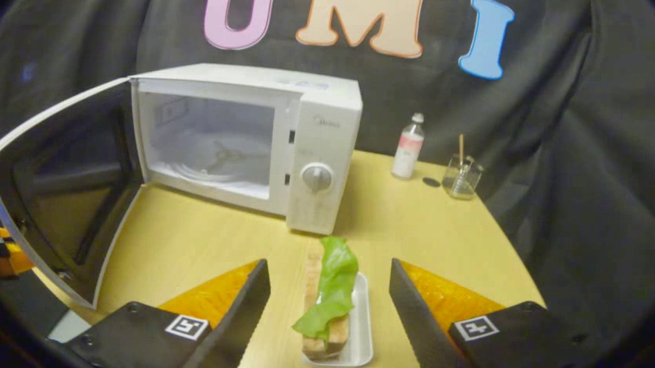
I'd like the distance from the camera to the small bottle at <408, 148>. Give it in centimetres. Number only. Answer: 61.7
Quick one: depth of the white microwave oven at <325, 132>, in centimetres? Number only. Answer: 31.5
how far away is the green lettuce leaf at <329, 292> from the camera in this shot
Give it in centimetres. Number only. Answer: 19.1
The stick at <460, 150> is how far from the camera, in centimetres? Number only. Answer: 62.5
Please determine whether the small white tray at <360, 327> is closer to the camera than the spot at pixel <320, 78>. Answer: Yep.
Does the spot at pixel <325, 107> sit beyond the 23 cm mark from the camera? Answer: Yep.
